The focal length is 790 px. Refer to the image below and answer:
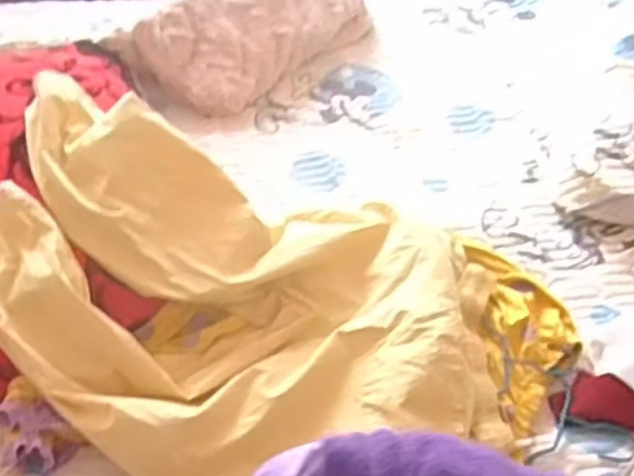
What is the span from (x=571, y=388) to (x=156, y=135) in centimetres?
61.2

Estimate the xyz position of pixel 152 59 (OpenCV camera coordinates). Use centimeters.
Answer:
(-27.6, -29.7, 133.0)

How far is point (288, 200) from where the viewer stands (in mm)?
1210

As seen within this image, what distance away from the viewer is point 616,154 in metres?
1.176

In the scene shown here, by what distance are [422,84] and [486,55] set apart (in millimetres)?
141

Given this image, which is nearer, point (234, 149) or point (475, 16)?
point (234, 149)

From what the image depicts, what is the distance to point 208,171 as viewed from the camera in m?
1.024

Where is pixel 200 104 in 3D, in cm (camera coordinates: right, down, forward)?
(-19.6, -22.2, 132.8)

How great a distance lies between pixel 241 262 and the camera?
99.5cm

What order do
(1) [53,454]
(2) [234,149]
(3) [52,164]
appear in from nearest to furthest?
1. (1) [53,454]
2. (3) [52,164]
3. (2) [234,149]

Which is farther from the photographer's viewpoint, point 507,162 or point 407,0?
point 407,0

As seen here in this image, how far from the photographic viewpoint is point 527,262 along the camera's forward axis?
1145 mm

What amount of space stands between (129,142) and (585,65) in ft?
2.593

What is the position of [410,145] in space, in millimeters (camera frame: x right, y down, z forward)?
(152, -150, 1323)

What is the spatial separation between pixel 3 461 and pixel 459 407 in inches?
20.38

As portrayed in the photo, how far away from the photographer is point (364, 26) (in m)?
1.498

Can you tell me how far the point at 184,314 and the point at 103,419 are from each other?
0.613 ft

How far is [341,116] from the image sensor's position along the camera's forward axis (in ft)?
4.469

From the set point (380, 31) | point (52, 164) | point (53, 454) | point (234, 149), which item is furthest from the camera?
point (380, 31)

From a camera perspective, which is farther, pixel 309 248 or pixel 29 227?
pixel 309 248

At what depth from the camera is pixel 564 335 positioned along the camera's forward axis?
3.380 ft

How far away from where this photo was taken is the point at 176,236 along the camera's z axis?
98.0cm

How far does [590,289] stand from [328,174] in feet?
1.402
